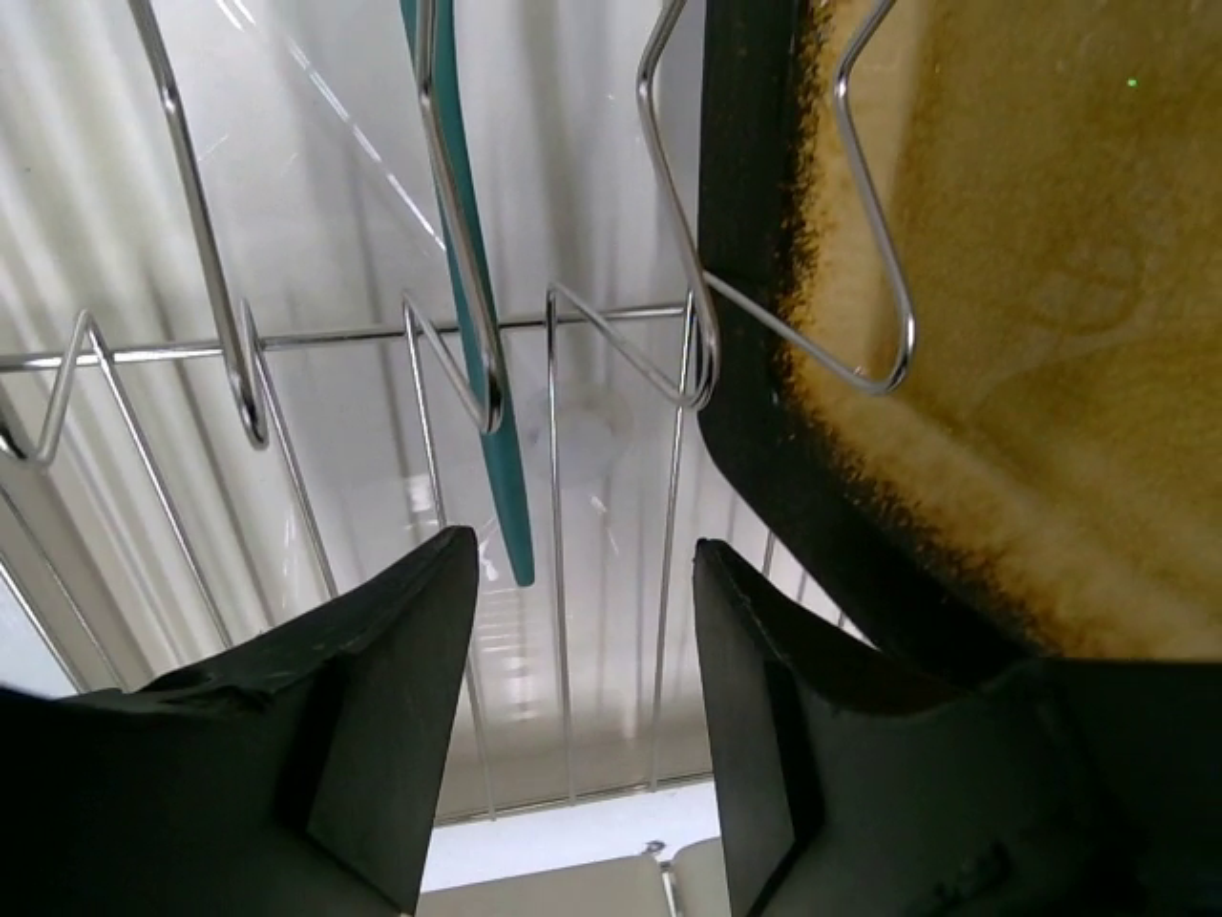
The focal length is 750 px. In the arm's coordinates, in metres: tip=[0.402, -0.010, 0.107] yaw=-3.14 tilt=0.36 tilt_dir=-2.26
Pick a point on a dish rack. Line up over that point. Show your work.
Dish rack: at (86, 354)
Going straight down, the gripper lands at: (530, 377)
Offset right in the image ≈ -0.106 m
Offset up in the image ≈ 0.019 m
Image right, in the arm's axes = (cos(yaw), sin(yaw)) = (cos(-3.14), sin(-3.14)) = (-1.000, -0.002)
Image up, in the arm's axes = (-sin(yaw), cos(yaw)) = (0.002, -1.000)
Move = offset right · image right + offset up · image up = -0.106 · (-1.000, -0.002) + 0.019 · (0.002, -1.000) = (0.106, -0.019) m
New position = tip + move = (0.402, -0.010) + (0.106, -0.019) = (0.508, -0.029) m
Distance to move = √(0.106² + (-0.019)²) = 0.108 m
Lined up already (within 0.02 m)? 0.108 ≥ 0.02, so no
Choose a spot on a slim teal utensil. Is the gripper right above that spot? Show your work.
Slim teal utensil: at (503, 453)
Going straight down, the gripper lands at: (530, 377)
Offset right in the image ≈ -0.012 m
Offset up in the image ≈ 0.006 m (measured parallel to the ground, though from here the point appears below the landing spot)
Image right, in the arm's axes = (cos(yaw), sin(yaw)) = (cos(-3.14), sin(-3.14)) = (-1.000, -0.002)
Image up, in the arm's axes = (-sin(yaw), cos(yaw)) = (0.002, -1.000)
Move = offset right · image right + offset up · image up = -0.012 · (-1.000, -0.002) + 0.006 · (0.002, -1.000) = (0.012, -0.006) m
New position = tip + move = (0.402, -0.010) + (0.012, -0.006) = (0.414, -0.016) m
Distance to move = √(0.012² + (-0.006)²) = 0.013 m
Lined up (within 0.02 m)? 0.013 < 0.02, so yes
